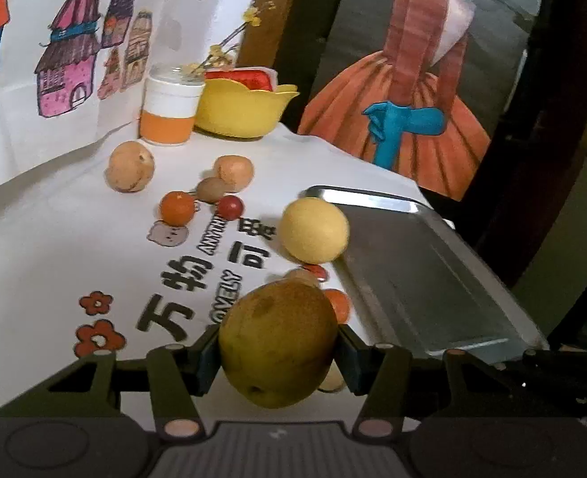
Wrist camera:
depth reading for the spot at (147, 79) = 37.8 cm
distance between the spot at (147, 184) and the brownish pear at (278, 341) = 27.2 cm
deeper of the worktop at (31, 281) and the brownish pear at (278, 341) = the worktop
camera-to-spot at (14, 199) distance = 20.1 cm
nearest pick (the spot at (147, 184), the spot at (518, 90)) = the spot at (147, 184)
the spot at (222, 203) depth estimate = 30.3 cm
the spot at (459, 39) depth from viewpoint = 74.8 cm
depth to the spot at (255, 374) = 11.5 cm
